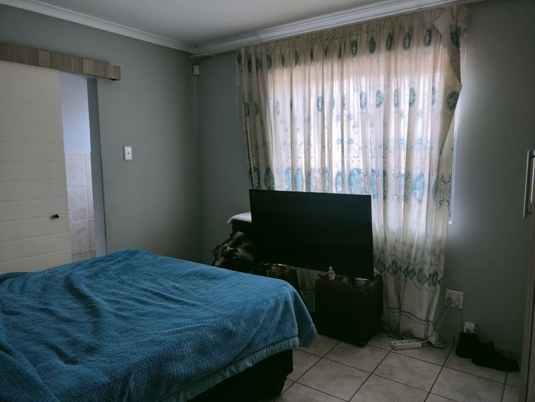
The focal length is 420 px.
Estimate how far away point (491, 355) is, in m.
2.690
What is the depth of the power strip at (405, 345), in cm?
300.5
